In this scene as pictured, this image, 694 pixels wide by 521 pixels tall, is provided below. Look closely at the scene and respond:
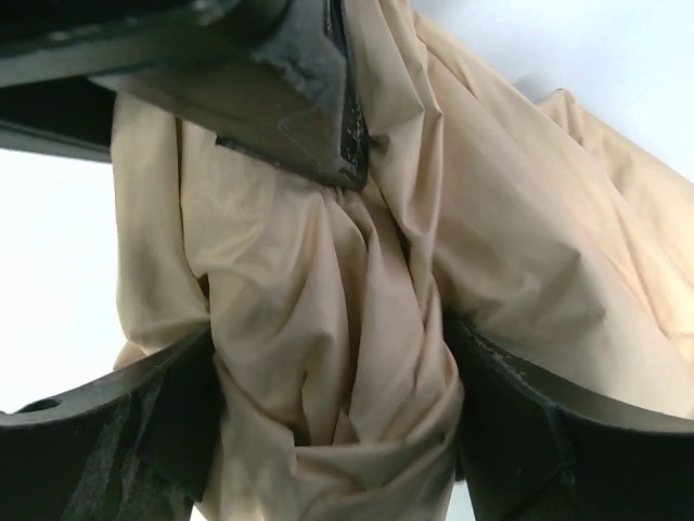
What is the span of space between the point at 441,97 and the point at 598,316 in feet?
0.24

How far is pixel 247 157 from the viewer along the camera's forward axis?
95 mm

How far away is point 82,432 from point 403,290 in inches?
2.78

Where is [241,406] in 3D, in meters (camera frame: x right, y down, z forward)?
(-0.025, 0.034, 0.100)

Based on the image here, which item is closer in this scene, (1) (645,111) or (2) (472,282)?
(2) (472,282)

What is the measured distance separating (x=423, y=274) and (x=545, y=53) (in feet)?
0.34

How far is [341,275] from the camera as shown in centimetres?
10.4

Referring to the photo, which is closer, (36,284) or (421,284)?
(421,284)

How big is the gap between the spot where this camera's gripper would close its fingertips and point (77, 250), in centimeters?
9.7

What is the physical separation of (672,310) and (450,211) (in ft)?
0.30

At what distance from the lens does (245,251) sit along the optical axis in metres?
0.10

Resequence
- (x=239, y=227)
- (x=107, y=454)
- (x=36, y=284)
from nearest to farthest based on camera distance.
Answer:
(x=107, y=454) → (x=239, y=227) → (x=36, y=284)

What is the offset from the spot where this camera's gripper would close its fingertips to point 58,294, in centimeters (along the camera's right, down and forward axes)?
(-10.2, -0.9, 0.5)

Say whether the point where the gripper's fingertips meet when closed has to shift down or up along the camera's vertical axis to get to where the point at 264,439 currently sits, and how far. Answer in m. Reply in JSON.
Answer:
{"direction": "down", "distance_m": 0.020}

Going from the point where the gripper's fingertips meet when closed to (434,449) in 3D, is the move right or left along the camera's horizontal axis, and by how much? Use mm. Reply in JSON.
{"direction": "right", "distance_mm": 25}

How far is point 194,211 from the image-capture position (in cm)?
10.0

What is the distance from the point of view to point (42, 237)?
0.15 metres

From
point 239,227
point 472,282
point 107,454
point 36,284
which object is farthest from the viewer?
point 36,284

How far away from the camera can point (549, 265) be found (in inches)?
4.50

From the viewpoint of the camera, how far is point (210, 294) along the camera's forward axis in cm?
10.2

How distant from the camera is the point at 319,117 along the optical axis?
0.06 m

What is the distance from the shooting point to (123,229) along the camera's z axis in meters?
0.10

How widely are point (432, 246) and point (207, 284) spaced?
0.06 metres

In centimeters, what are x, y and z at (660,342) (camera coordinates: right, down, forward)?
(9.6, 2.4, 12.9)

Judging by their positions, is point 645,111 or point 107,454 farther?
point 645,111

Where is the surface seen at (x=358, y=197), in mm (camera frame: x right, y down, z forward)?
(3, -17, 108)

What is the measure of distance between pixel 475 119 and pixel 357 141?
0.04 meters
